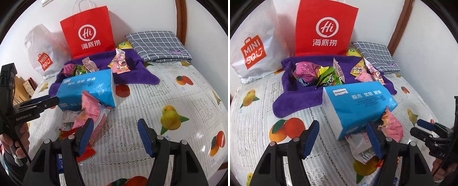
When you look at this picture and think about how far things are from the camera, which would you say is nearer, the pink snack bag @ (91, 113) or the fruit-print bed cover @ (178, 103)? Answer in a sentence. Of the pink snack bag @ (91, 113) and the fruit-print bed cover @ (178, 103), the lower depth value goes to the pink snack bag.
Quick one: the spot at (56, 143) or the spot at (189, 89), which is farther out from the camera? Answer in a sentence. Of the spot at (189, 89) and the spot at (56, 143), the more distant from the viewpoint is the spot at (189, 89).
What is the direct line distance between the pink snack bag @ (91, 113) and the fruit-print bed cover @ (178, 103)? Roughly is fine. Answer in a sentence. Between the pink snack bag @ (91, 113) and the fruit-print bed cover @ (178, 103), the distance is 21 centimeters.
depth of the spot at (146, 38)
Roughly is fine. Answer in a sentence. The image puts the spot at (146, 38) at a depth of 38 centimeters.
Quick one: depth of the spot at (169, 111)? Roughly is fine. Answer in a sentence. The depth of the spot at (169, 111) is 18 centimeters.
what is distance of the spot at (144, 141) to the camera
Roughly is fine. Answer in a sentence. The camera's distance to the spot at (144, 141) comes out to 8 centimeters.
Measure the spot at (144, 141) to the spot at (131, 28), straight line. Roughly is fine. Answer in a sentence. The spot at (131, 28) lies at a distance from the spot at (144, 141) of about 55 centimeters.
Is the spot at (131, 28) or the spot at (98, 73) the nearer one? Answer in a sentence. From the camera's viewpoint, the closer of the spot at (131, 28) and the spot at (98, 73) is the spot at (98, 73).
